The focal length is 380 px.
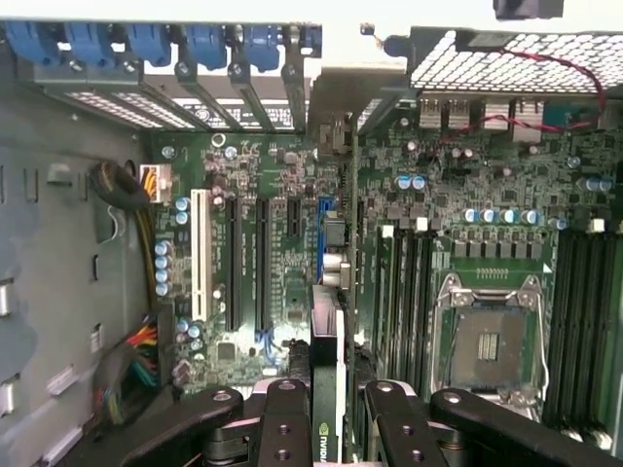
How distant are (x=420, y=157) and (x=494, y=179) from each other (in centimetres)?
5.4

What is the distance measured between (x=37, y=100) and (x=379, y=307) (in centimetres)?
21.9

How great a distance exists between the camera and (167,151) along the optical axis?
0.255m

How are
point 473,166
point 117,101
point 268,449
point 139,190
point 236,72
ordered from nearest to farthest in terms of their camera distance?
point 268,449 → point 236,72 → point 117,101 → point 139,190 → point 473,166

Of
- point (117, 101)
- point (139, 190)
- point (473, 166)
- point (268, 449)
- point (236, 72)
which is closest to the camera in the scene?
point (268, 449)

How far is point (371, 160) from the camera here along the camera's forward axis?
0.255 meters

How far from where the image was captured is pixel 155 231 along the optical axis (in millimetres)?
260

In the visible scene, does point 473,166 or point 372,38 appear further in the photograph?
point 473,166

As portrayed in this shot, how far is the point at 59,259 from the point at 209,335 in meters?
0.117

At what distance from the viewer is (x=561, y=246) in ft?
0.843

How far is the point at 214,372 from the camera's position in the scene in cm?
26.9

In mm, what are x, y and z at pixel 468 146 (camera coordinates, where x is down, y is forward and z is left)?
(-61, 252, -105)

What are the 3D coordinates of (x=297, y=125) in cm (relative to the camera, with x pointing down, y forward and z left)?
(-6.9, 23.4, 0.8)

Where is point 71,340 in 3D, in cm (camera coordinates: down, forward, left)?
(5.0, 18.5, 11.7)

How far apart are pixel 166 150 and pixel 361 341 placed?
18.5 centimetres

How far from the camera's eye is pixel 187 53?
14.0 centimetres

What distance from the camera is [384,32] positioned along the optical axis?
10.4 cm

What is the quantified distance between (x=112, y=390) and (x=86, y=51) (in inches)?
6.44

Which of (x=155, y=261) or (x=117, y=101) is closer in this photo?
(x=117, y=101)

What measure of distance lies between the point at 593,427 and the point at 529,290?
10.5 cm

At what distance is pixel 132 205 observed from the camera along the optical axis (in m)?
0.206

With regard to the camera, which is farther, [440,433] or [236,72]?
[236,72]

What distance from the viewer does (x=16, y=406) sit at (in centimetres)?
15.0
